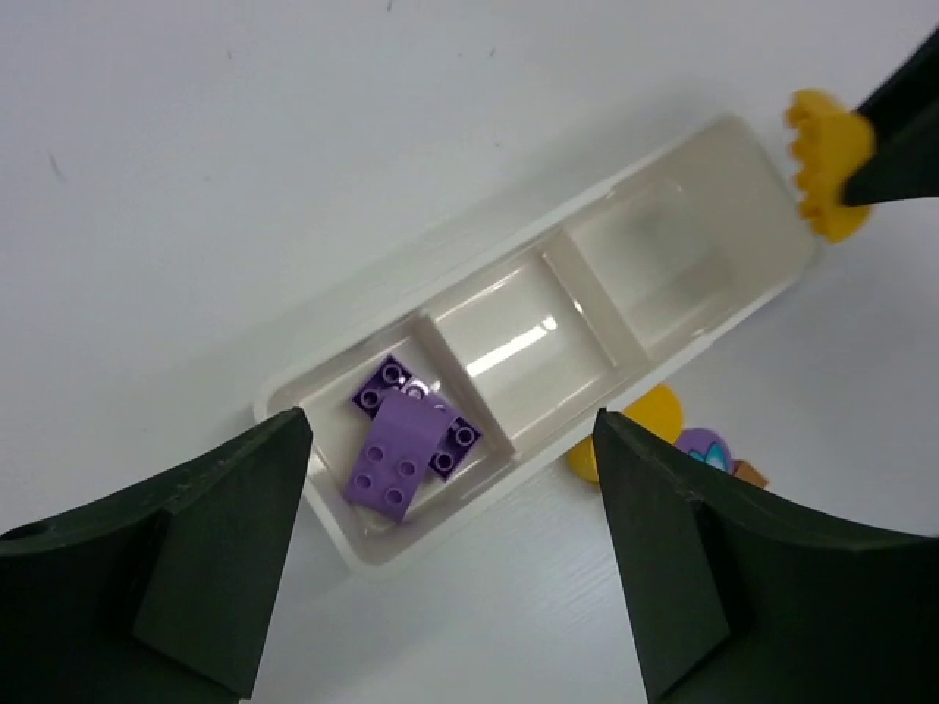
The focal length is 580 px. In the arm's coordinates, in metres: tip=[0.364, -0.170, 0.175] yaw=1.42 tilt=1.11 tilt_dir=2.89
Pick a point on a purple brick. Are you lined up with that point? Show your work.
Purple brick: pixel (405, 433)
Going straight down, the gripper lands at: (408, 451)
Gap right in the picture ~ -0.001 m
Gap up in the picture ~ 0.008 m
Picture right, in the arm's axes = (cos(yaw), sin(yaw)) = (cos(1.42), sin(1.42)) = (0.150, 0.989)
Picture up, in the arm's axes = (-sin(yaw), cos(yaw)) = (-0.989, 0.150)
Move = gap right * picture right + gap up * picture up = -0.001 * (0.150, 0.989) + 0.008 * (-0.989, 0.150) = (-0.008, 0.000) m
Goal = tip + move = (0.364, -0.170) + (-0.008, 0.000) = (0.356, -0.170) m
Distance to move = sqrt((-0.008)**2 + 0.000**2) = 0.008 m
Lined up (within 0.02 m)? 0.008 < 0.02, so yes
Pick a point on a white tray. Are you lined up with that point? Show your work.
White tray: pixel (581, 311)
Going straight down, the gripper lands at: (408, 451)
Gap right in the picture ~ 0.102 m
Gap up in the picture ~ 0.082 m
Picture right, in the arm's axes = (cos(yaw), sin(yaw)) = (cos(1.42), sin(1.42)) = (0.150, 0.989)
Picture up, in the arm's axes = (-sin(yaw), cos(yaw)) = (-0.989, 0.150)
Move = gap right * picture right + gap up * picture up = 0.102 * (0.150, 0.989) + 0.082 * (-0.989, 0.150) = (-0.066, 0.113) m
Goal = tip + move = (0.364, -0.170) + (-0.066, 0.113) = (0.298, -0.057) m
Distance to move = sqrt((-0.066)**2 + 0.113**2) = 0.131 m
Lined up (within 0.02 m)? 0.131 >= 0.02, so no
